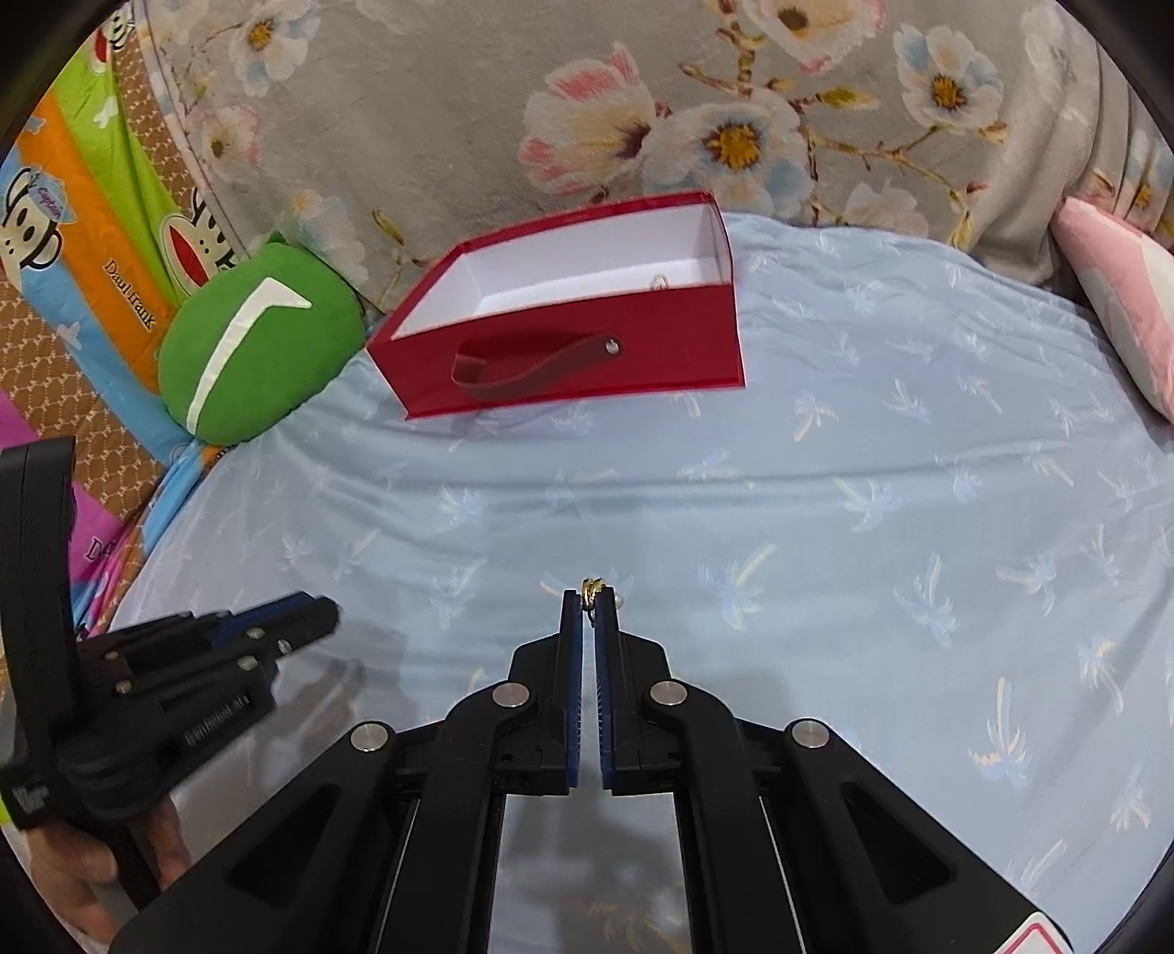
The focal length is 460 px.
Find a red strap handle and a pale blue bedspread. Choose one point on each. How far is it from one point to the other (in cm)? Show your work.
Red strap handle: at (564, 356), depth ≈ 33.6 cm
Pale blue bedspread: at (915, 541), depth ≈ 20.7 cm
Difference in the image plane ≈ 24.1 cm
Depth difference = 33.6 - 20.7 = 12.9 cm
Straight-line distance = √(difference in the image plane² + depth difference²) = √(24.1² + 12.9²) = 27.3 cm
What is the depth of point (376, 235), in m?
0.534
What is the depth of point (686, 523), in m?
0.258
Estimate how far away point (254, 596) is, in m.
0.300
